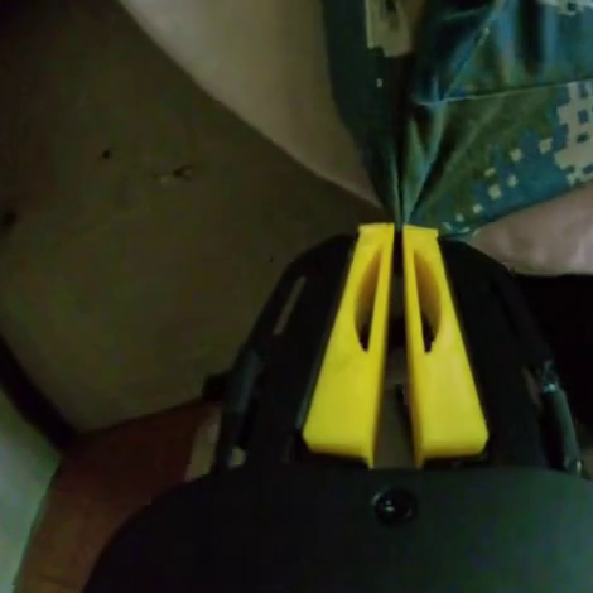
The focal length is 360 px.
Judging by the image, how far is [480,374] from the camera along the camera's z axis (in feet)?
0.228

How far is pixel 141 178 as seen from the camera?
0.974 meters

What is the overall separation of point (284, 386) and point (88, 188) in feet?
3.799

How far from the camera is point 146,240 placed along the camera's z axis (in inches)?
41.61

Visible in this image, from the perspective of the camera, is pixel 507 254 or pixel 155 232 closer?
pixel 507 254

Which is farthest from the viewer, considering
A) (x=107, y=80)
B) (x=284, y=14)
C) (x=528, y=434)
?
(x=107, y=80)

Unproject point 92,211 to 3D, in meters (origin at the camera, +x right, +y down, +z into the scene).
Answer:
(-0.642, -0.228, 1.021)

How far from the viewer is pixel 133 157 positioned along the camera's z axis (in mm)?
946

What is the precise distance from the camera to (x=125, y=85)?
85.7cm

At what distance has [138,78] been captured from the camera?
850 mm

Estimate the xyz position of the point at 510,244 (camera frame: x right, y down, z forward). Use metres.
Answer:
(0.144, -0.033, 0.210)

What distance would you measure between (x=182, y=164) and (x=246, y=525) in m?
1.031

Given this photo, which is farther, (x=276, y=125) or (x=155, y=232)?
(x=155, y=232)

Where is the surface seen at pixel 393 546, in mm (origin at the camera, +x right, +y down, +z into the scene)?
(12, 39, 47)

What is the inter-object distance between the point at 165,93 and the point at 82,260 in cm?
58.4

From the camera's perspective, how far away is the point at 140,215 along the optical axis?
1.023m

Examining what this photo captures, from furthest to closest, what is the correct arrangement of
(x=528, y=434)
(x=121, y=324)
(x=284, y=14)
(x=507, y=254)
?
(x=121, y=324), (x=507, y=254), (x=284, y=14), (x=528, y=434)

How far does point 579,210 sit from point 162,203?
1.029m

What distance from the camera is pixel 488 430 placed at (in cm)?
6.1

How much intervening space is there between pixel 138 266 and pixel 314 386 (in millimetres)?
1141

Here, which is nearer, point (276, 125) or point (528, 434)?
point (528, 434)

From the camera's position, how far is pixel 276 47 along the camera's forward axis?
0.543 feet

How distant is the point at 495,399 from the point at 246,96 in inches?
7.41
